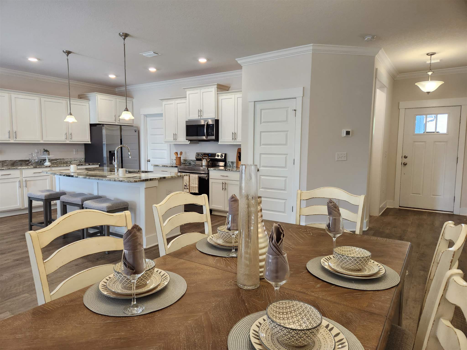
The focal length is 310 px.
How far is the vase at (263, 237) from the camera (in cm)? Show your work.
Edges: (261, 196), (263, 278)
Physical size ≈ 35.4 cm
Size in pixels = √((263 − 261)² + (278 − 196)²) = 82 px
Depth = focal length × physical size ÷ size in pixels = 310 × 35.4 ÷ 82 = 133.8 cm
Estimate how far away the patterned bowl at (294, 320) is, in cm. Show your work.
Edges: (267, 322), (322, 322)
Physical size ≈ 15.8 cm
Size in pixels = 322 − 267 = 55 px
Depth = focal length × physical size ÷ size in pixels = 310 × 15.8 ÷ 55 = 89.1 cm
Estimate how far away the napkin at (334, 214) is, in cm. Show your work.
Edges: (331, 199), (331, 230)
Physical size ≈ 15.6 cm
Size in pixels = 230 − 199 = 31 px
Depth = focal length × physical size ÷ size in pixels = 310 × 15.6 ÷ 31 = 156.0 cm
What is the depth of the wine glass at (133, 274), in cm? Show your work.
Edges: (133, 250), (137, 313)
Physical size ≈ 21.8 cm
Size in pixels = √((137 − 133)² + (313 − 250)²) = 63 px
Depth = focal length × physical size ÷ size in pixels = 310 × 21.8 ÷ 63 = 107.3 cm
